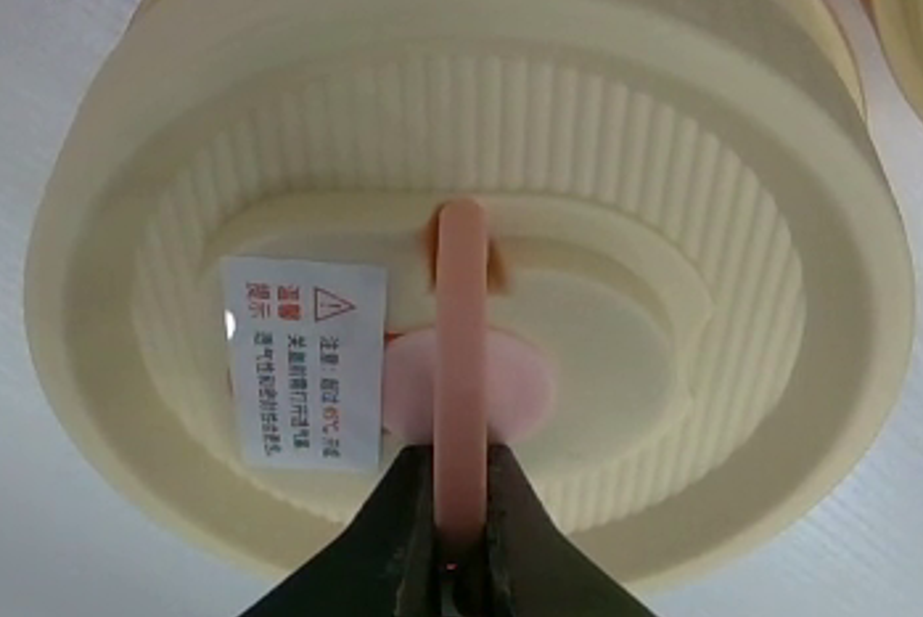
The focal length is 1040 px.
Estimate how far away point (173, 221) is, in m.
0.129
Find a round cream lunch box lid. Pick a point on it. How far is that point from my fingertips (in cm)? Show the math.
Where the fingertips would meet: pixel (456, 466), depth ≈ 14.9 cm
Round cream lunch box lid: pixel (561, 54), depth ≈ 11.0 cm
Ahead = object depth - fingertip depth = 11.0 - 14.9 = -3.9 cm
Right of the fingertips ≈ 1.1 cm
Down from the fingertips ≈ -4.9 cm
Straight-line distance = √(ahead² + right² + down²) = √((-3.9)² + 1.1² + (-4.9)²) = 6.4 cm
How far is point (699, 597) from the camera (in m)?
0.306
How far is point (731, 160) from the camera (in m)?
0.121
